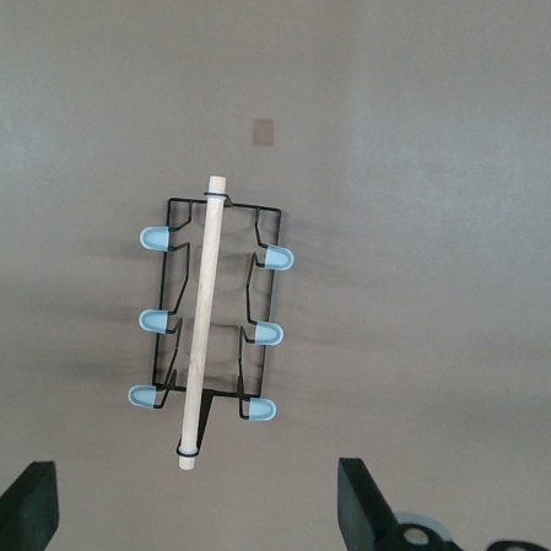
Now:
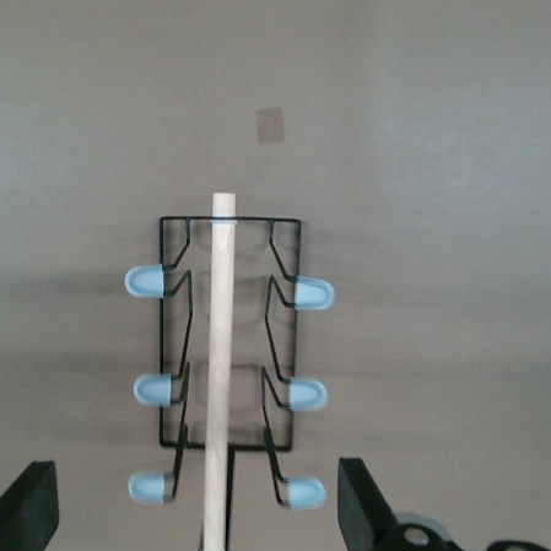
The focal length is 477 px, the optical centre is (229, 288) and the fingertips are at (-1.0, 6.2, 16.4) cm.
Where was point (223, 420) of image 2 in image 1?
[204, 344]
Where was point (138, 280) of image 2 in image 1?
[149, 237]
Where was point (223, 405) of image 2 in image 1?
[205, 331]
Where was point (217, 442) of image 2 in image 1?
[198, 359]
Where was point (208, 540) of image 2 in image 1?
[185, 435]
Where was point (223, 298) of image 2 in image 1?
[211, 252]
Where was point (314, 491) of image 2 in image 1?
[269, 409]
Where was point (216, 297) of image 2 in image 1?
[205, 252]
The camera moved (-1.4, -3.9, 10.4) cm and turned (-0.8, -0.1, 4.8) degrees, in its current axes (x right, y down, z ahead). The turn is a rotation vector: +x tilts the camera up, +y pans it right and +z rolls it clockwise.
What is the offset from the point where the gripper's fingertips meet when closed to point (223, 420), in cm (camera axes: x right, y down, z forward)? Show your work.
Same point in image 1: (204, 344)
Lens distortion: small
Corrected for the turn = (204, 344) rotated by (0.8, 0.1, -4.8) degrees = (209, 339)
Disparity in y = 339 - 420 = -81 px
Pixels from centre = 339 - 288 = 51 px
Depth = (focal length * move down - pixels from centre * move ahead) / disparity = (477 * (-3.9) - 51 * 10.4) / (-81) = (-1860.3 - 530.4) / (-81) = -2390.7 / (-81) = 29.5 cm
Right of the camera = (x - centre x) * depth / focal length = (223 - 229) * 29.5 / 477 = -0.4 cm
Down from the camera = (y - centre y) * depth / focal length = (420 - 288) * 29.5 / 477 = 8.2 cm
From the fingertips = (right, down, depth) - fingertips = (-0.4, 8.2, 29.5) - (-1.0, 6.2, 16.4) = (0.6, 2.0, 13.1) cm
Would the fingertips close on that exact spot? no
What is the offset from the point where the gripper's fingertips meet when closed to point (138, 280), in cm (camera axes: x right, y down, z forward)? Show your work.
Same point in image 1: (149, 237)
Lens distortion: small
Corrected for the turn = (149, 237) rotated by (0.8, 0.1, -4.8) degrees = (145, 237)
Disparity in y = 237 - 280 = -43 px
Pixels from centre = 237 - 288 = -51 px
Depth = (focal length * move down - pixels from centre * move ahead) / disparity = (477 * (-3.9) - (-51) * 10.4) / (-43) = (-1860.3 - (-530.4)) / (-43) = -1329.9 / (-43) = 30.9 cm
Right of the camera = (x - centre x) * depth / focal length = (138 - 229) * 30.9 / 477 = -5.9 cm
Down from the camera = (y - centre y) * depth / focal length = (280 - 288) * 30.9 / 477 = -0.5 cm
From the fingertips = (right, down, depth) - fingertips = (-5.9, -0.5, 30.9) - (-1.0, 6.2, 16.4) = (-4.9, -6.7, 14.5) cm
Would the fingertips close on that exact spot? no
